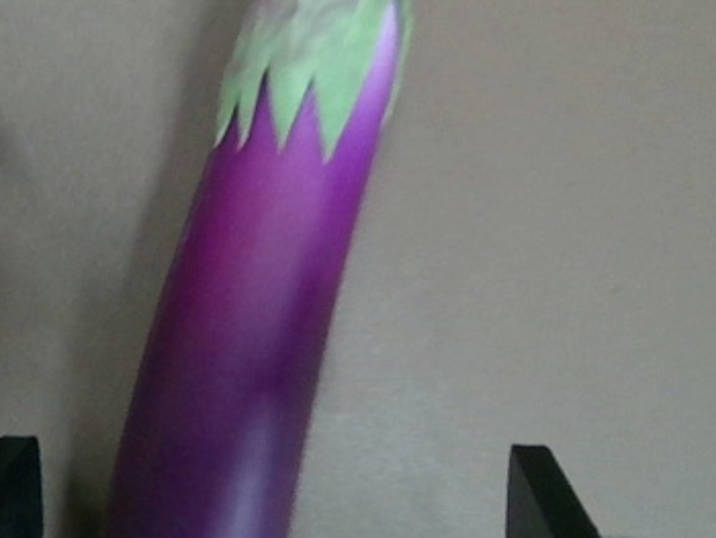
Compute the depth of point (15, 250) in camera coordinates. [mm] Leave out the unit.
171

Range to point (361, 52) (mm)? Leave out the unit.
155

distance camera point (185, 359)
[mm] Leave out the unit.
153

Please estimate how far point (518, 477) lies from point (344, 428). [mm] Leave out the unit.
67

